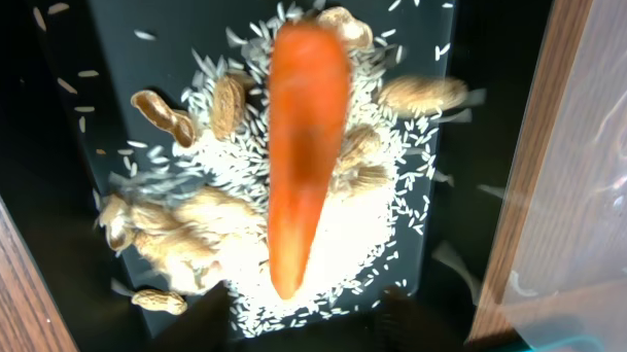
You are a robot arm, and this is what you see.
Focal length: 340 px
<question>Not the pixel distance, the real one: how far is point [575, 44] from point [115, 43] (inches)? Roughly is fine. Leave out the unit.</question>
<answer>9</answer>
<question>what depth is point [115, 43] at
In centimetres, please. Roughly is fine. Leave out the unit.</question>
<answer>12</answer>
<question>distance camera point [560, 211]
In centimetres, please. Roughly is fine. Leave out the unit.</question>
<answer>23</answer>
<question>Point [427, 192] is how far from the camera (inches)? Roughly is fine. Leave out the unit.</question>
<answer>8</answer>
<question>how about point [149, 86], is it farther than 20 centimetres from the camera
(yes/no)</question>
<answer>no</answer>
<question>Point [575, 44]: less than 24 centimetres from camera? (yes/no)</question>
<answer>yes</answer>
